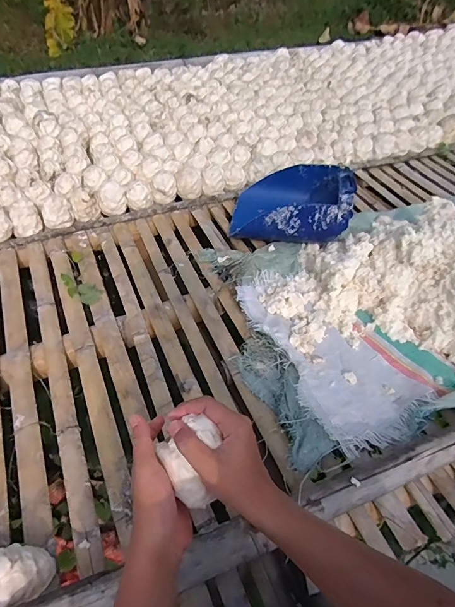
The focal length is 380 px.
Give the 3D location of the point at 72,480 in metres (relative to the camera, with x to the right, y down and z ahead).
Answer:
(-0.277, 0.316, 0.622)

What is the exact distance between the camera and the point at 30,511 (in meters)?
0.572

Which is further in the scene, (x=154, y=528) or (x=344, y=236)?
(x=344, y=236)

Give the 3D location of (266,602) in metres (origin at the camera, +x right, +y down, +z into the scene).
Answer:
(0.057, 0.443, 0.529)

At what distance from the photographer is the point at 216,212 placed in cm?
123.7

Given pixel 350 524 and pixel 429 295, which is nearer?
pixel 350 524

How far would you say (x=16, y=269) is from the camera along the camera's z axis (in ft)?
3.225

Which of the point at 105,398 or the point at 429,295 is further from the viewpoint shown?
the point at 429,295

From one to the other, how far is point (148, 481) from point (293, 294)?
66.6 centimetres

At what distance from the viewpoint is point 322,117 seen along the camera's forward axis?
1541 millimetres

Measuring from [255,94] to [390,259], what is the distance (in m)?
1.013

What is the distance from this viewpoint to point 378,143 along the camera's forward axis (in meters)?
1.461

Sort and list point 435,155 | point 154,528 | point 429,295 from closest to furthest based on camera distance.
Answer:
point 154,528 → point 429,295 → point 435,155

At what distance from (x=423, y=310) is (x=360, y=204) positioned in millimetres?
501

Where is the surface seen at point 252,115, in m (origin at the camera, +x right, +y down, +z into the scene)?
(0.080, -0.684, 1.498)

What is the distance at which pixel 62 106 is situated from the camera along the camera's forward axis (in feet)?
4.647

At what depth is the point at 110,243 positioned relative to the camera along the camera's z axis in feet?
3.547

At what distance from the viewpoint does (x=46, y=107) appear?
55.17 inches

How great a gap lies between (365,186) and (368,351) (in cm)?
74.9

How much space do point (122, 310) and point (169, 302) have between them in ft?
0.392

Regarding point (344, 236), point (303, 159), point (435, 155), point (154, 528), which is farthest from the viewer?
point (435, 155)

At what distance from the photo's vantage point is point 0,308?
87.9 cm

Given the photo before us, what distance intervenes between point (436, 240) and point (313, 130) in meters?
0.716
